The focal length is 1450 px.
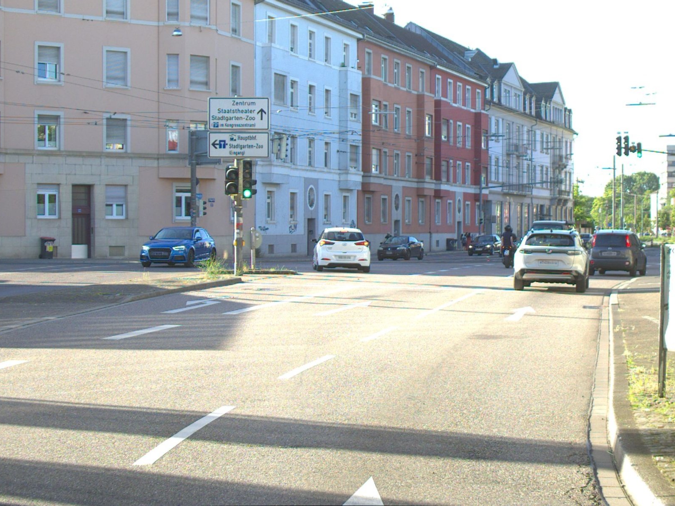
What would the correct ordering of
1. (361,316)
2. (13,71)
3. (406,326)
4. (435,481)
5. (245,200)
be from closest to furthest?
(435,481) → (406,326) → (361,316) → (13,71) → (245,200)

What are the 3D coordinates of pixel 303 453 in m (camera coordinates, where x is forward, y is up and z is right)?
(9.59, -1.32, -0.23)

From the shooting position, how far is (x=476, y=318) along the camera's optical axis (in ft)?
78.7

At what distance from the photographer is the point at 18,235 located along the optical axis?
228 feet

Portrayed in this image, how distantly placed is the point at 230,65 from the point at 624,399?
65.7m

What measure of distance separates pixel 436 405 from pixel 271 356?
4.48 m

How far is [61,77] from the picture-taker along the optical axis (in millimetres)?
70591

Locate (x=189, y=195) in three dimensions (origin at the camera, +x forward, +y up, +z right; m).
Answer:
(75.13, 2.99, -7.71)

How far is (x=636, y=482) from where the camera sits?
8.71 metres

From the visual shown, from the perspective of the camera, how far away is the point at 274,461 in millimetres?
9309

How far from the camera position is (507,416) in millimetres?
11617

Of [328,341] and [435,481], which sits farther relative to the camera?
[328,341]

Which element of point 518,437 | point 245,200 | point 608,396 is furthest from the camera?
point 245,200

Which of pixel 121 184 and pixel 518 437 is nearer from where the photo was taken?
pixel 518 437

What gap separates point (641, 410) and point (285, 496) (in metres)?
4.02

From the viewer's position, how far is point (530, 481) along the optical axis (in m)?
8.64

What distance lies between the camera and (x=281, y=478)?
867 centimetres

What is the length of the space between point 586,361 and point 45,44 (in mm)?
57309

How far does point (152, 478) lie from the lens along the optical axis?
337 inches

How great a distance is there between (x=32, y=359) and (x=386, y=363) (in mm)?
3899

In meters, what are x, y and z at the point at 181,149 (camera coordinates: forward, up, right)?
(74.42, 5.32, -8.03)

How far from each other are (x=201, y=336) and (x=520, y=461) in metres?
10.0

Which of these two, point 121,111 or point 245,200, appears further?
point 245,200
